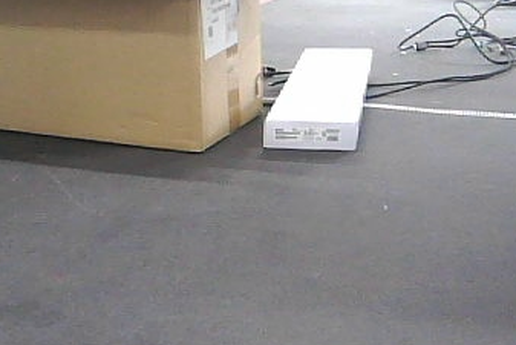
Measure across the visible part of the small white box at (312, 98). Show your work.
True span: about 13.7 cm
Endpoints: (278, 97), (363, 100)
Span in pixels = sqrt((363 - 278)^2 + (100 - 97)^2) = 85 px
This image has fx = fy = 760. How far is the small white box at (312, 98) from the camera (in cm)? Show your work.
Depth = focal length * true span / span in pixels = 760 * 13.7 / 85 = 122.5 cm
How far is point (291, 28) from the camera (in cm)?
230.3
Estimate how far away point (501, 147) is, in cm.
113.8
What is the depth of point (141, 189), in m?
0.989
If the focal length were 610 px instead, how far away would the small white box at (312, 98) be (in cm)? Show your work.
Depth = focal length * true span / span in pixels = 610 * 13.7 / 85 = 98.3 cm
